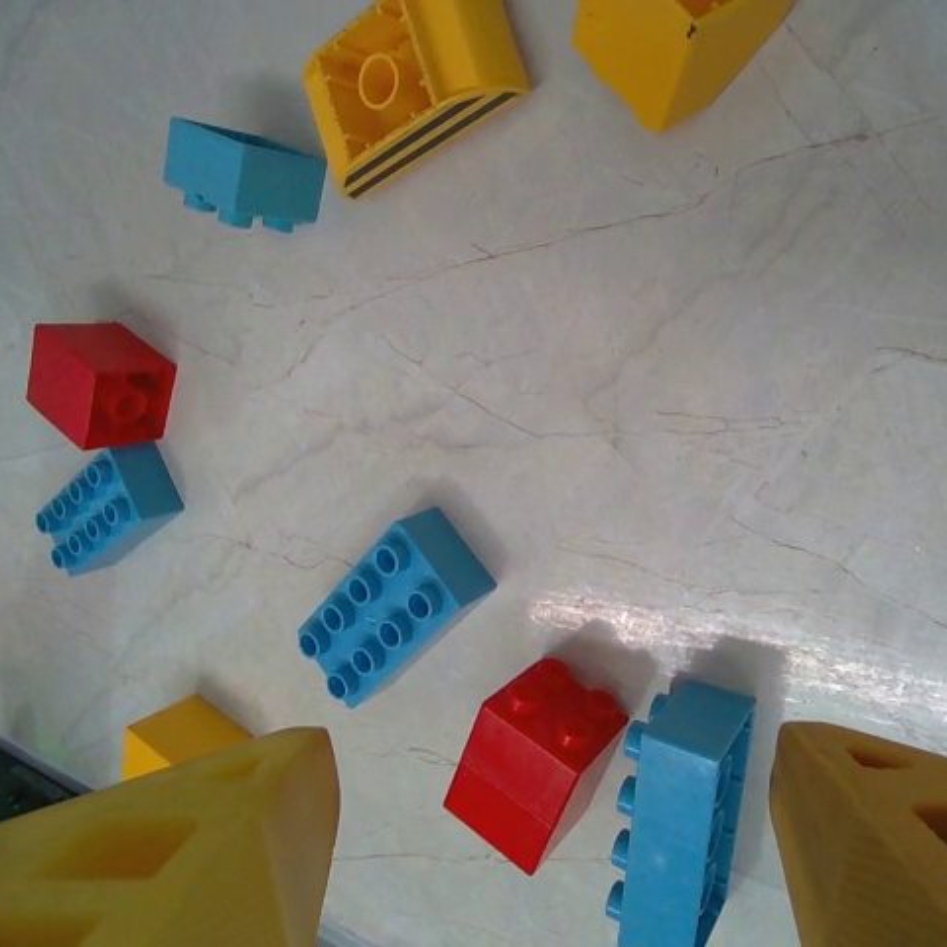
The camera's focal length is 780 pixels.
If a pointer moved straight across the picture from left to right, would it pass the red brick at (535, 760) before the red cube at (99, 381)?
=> No
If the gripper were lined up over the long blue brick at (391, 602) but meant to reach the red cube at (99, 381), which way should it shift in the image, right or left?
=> Left
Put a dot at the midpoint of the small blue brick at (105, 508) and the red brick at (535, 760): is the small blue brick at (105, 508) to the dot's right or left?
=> Left
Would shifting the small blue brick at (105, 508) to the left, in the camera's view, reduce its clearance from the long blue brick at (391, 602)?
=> No
